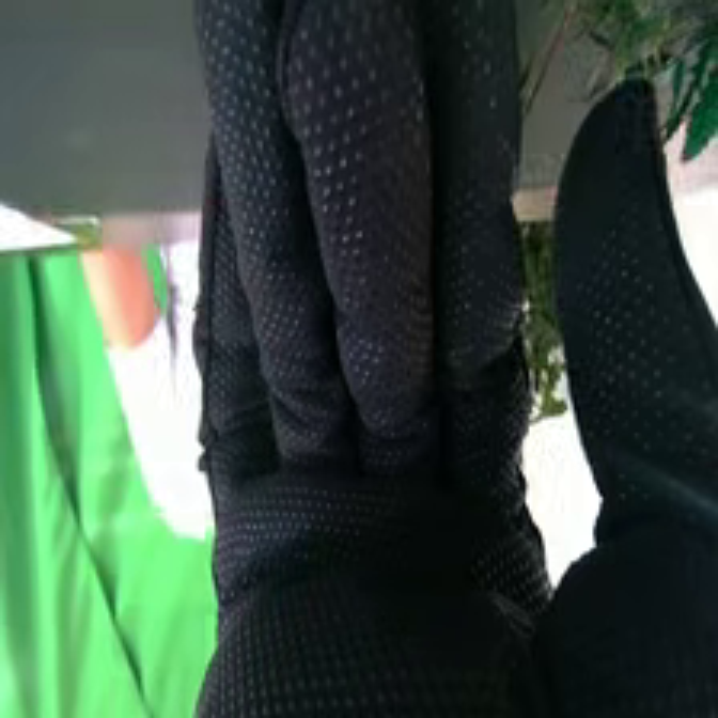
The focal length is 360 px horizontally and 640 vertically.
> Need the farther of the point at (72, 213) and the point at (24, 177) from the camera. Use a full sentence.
From the camera's viewpoint, the farther of the point at (72, 213) and the point at (24, 177) is the point at (72, 213).
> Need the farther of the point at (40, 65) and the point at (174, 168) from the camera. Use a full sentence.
From the camera's viewpoint, the farther of the point at (40, 65) and the point at (174, 168) is the point at (174, 168).
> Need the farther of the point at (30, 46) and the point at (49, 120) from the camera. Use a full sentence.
From the camera's viewpoint, the farther of the point at (30, 46) and the point at (49, 120) is the point at (49, 120).
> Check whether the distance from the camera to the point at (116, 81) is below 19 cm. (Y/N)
Y
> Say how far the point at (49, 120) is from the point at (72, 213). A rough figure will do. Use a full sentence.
A straight line from the point at (49, 120) to the point at (72, 213) would be 10 cm long.
